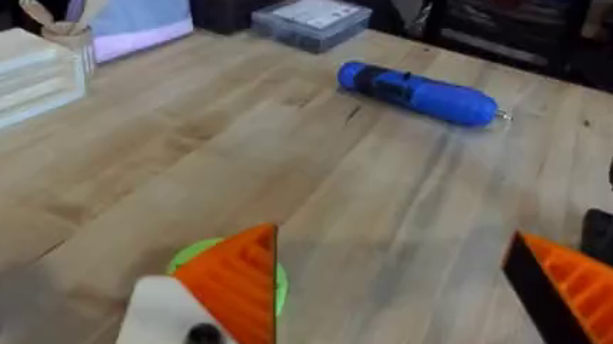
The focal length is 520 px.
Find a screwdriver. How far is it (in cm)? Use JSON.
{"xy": [455, 103], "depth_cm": 64.3}
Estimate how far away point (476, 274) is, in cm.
43.9
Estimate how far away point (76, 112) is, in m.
0.592
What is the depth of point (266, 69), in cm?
74.7
